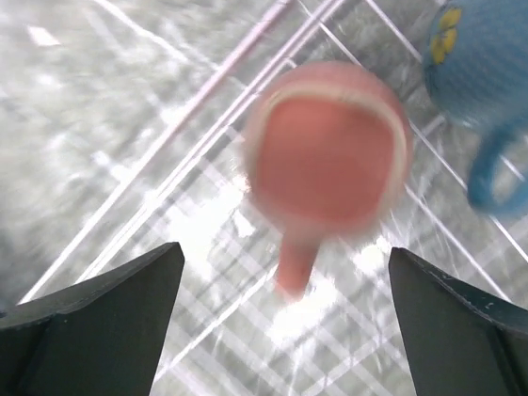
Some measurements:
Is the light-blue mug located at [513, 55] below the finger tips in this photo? No.
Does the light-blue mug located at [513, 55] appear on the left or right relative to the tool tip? Right.
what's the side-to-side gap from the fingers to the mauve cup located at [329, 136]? Right 1.5 centimeters.
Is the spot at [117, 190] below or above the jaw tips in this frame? Above.
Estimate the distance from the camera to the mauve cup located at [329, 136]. 11.3 centimeters.
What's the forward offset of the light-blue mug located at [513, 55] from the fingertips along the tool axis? 3.4 centimeters.
